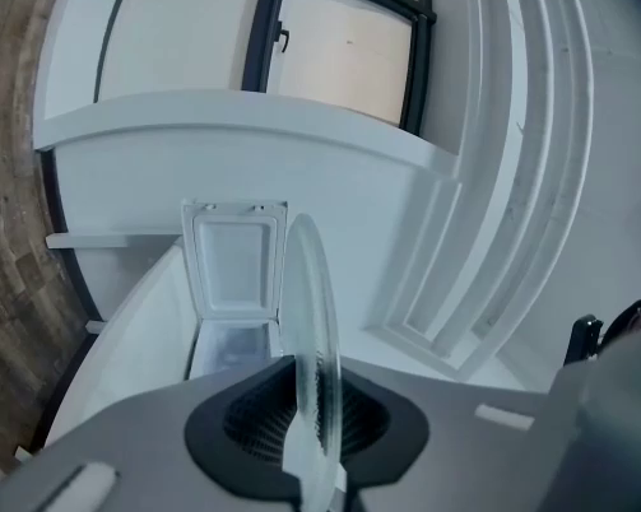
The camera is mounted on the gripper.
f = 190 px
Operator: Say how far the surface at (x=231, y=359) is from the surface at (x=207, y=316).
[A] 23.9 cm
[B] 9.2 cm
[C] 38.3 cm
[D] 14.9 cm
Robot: A
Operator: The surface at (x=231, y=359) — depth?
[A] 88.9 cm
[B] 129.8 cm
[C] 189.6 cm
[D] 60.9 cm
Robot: D
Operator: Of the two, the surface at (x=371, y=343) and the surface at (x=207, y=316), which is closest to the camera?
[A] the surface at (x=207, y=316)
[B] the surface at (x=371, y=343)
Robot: A
